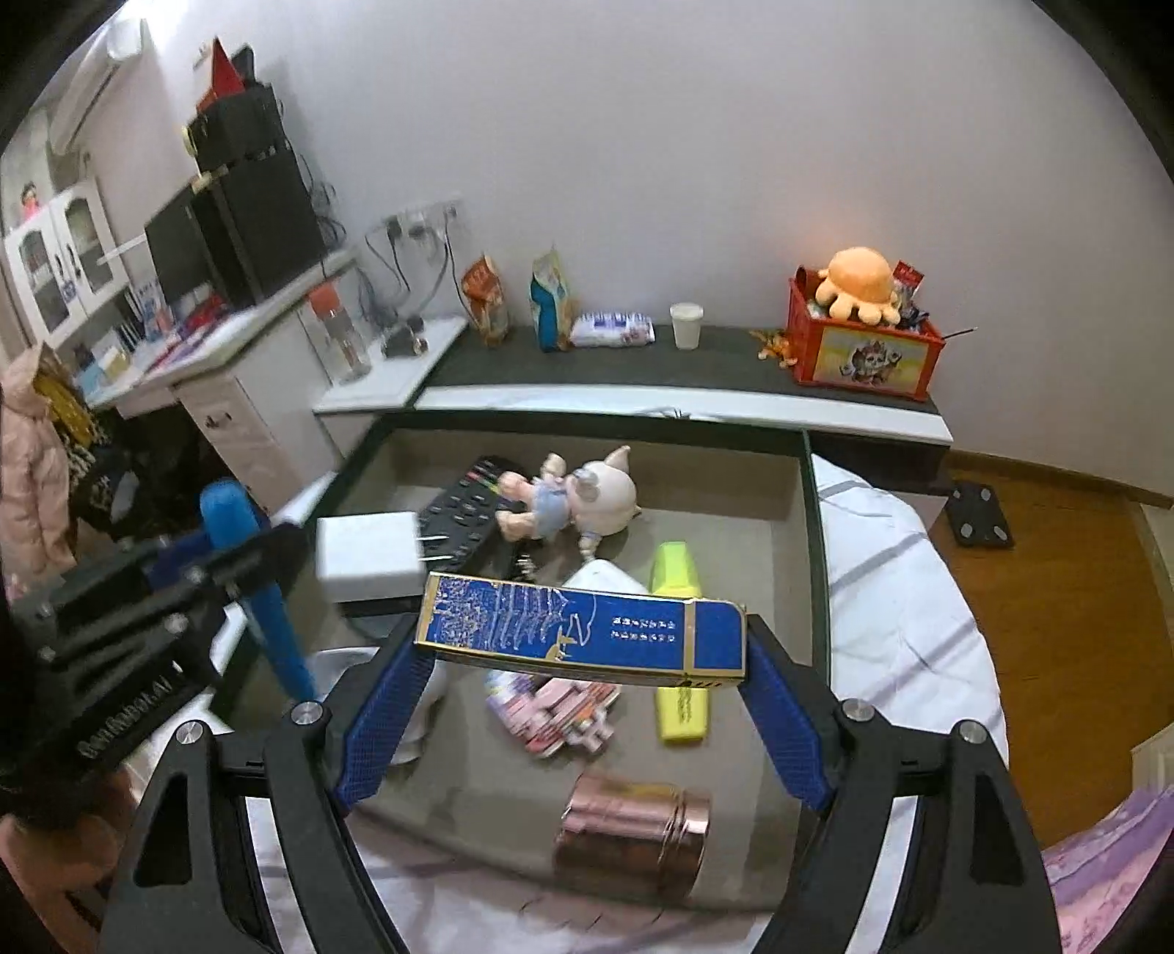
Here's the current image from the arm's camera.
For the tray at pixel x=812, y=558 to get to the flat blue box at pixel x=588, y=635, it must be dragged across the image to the left.
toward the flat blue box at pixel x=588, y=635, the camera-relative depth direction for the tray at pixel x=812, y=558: closer
